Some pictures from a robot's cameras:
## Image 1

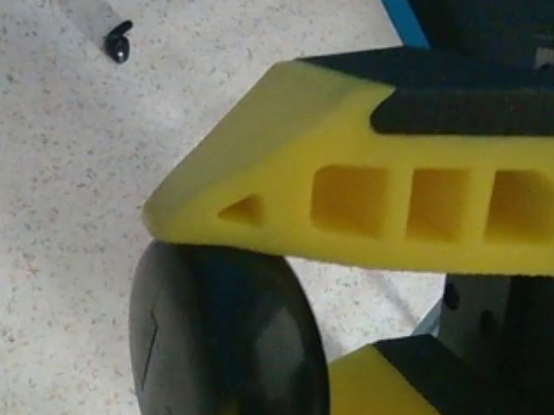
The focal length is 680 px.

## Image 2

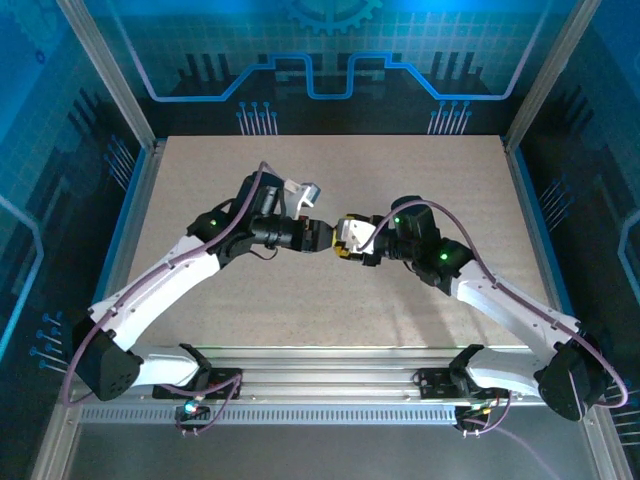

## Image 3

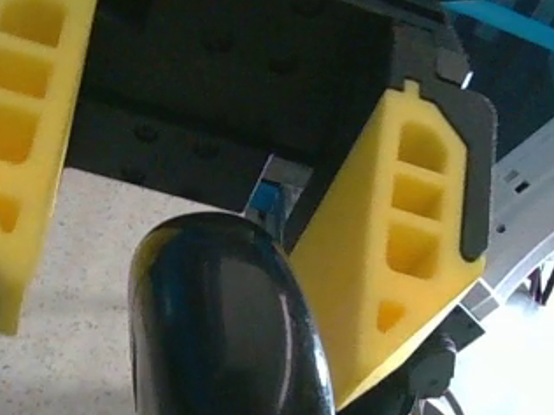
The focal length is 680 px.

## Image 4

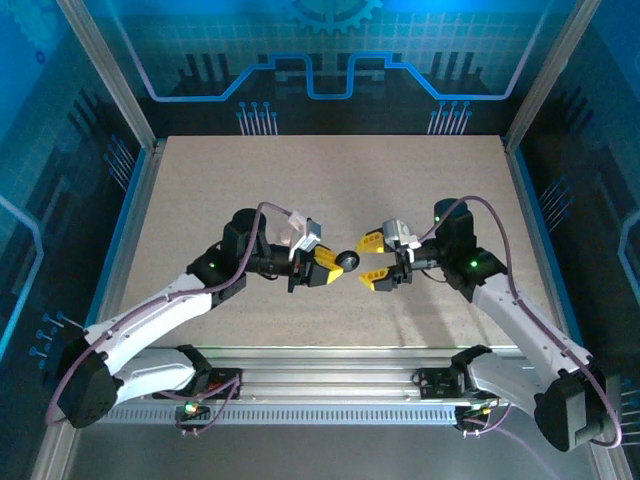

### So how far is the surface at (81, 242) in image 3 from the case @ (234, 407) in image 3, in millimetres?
501

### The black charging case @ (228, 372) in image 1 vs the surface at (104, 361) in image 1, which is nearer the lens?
black charging case @ (228, 372) in image 1

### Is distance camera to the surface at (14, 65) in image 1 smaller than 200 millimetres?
No

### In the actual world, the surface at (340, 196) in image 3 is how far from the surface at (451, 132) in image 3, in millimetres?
26

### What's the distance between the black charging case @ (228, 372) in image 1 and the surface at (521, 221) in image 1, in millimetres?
47

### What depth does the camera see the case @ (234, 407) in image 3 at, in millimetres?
65

